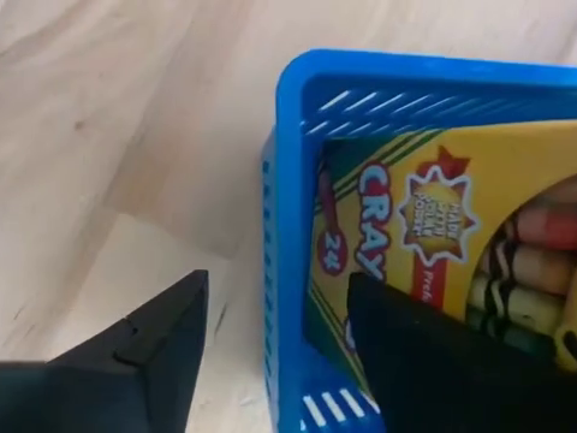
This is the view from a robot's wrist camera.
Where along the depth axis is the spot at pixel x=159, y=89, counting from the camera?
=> 0.111 m.
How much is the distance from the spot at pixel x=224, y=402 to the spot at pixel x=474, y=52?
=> They're about 0.151 m apart.
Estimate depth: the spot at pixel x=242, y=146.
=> The depth is 0.121 m.
